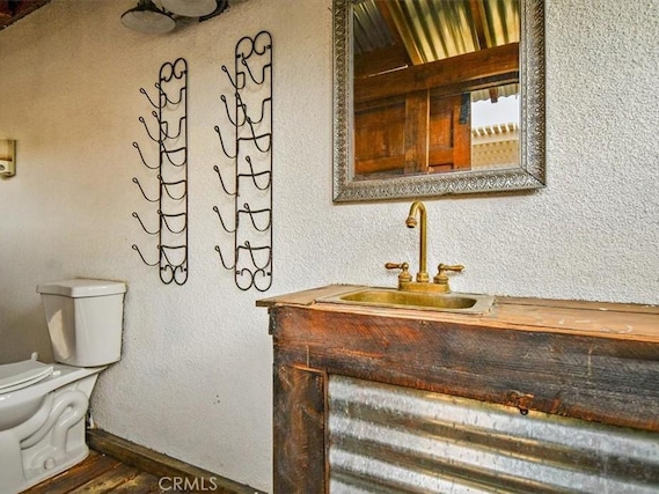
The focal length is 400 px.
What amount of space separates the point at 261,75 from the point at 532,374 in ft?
4.42

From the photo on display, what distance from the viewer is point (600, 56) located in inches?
40.0

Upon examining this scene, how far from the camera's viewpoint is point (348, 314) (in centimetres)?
90

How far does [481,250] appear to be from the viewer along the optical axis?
116 cm

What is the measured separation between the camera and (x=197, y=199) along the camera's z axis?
5.54 ft

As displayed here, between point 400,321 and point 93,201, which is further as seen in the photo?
point 93,201

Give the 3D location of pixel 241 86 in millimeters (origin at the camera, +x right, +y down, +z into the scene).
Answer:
(-349, -638, 1564)

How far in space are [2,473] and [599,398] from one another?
6.77ft

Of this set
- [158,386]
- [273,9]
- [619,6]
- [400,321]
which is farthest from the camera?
[158,386]

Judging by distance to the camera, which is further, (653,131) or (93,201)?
(93,201)

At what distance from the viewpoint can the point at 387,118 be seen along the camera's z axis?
127cm

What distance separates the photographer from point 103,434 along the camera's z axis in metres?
1.95

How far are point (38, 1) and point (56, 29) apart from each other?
0.23 meters

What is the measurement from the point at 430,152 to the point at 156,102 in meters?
1.29

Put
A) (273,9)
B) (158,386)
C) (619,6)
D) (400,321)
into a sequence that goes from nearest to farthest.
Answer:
(400,321)
(619,6)
(273,9)
(158,386)

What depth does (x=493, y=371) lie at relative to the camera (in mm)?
766

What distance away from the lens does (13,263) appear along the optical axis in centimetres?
242

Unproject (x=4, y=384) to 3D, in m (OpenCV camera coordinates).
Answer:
(-1.28, 0.54, 1.54)

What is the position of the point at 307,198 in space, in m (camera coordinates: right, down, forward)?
(-0.08, -0.18, 1.43)

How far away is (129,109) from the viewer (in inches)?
74.5

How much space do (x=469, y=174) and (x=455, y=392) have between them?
632 mm

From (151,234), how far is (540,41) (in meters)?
1.65
